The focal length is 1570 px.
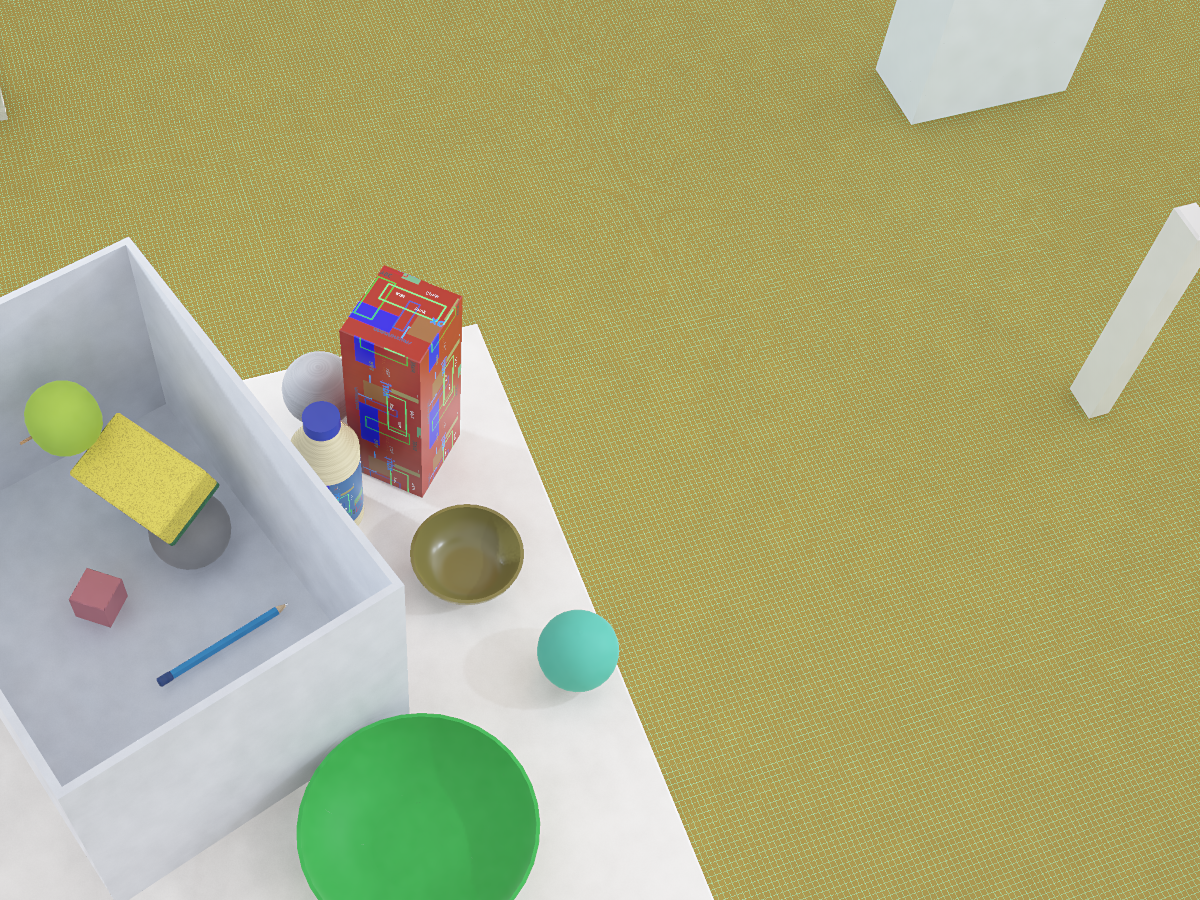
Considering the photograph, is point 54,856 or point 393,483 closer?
point 54,856

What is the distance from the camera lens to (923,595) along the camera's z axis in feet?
7.912

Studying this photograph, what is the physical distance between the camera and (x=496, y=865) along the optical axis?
119.0cm

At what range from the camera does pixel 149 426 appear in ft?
4.556

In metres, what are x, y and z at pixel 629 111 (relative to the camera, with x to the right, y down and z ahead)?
(0.055, -0.633, 2.930)

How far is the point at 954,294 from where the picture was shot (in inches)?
108.33

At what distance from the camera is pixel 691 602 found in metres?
2.370

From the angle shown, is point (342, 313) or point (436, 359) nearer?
point (436, 359)

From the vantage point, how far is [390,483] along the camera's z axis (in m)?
1.378

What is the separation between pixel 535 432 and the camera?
2.516 m

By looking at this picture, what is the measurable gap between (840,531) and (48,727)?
1479 mm

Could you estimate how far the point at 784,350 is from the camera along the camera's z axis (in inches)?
104.36

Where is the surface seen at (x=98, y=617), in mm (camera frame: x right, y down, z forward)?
(-406, 136, 1269)

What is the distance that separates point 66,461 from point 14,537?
0.083 meters

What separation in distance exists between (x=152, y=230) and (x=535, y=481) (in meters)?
1.518

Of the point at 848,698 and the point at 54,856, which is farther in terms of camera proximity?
the point at 848,698

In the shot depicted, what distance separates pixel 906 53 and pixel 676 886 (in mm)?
2088
